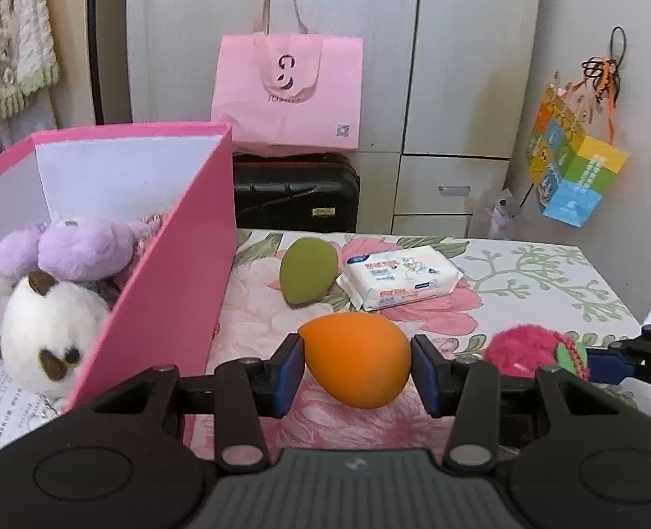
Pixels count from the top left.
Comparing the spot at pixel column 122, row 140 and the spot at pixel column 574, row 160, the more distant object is the spot at pixel column 574, row 160.
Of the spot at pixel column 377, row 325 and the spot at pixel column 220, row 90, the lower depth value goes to the spot at pixel column 377, row 325.
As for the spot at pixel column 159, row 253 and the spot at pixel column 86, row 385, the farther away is the spot at pixel column 159, row 253.
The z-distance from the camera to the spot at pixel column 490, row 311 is 0.284 meters.
